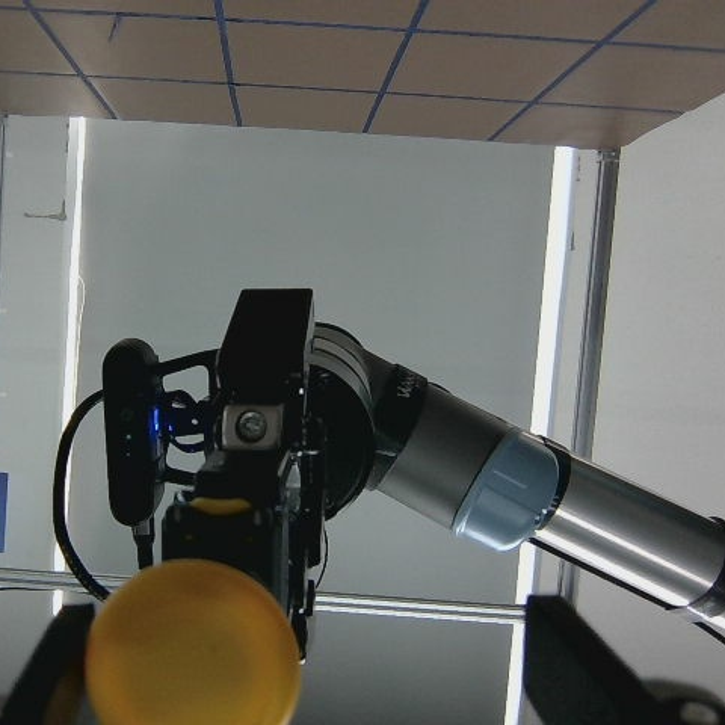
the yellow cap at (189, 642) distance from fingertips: 43 millimetres
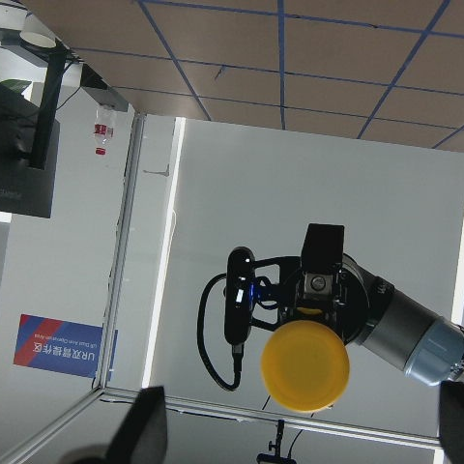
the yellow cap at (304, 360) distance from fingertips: 45 millimetres
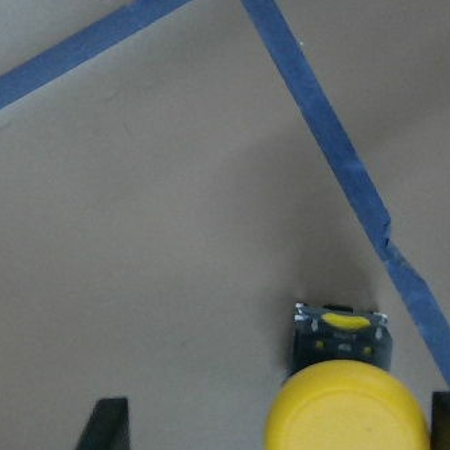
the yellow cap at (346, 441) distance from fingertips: 18 millimetres
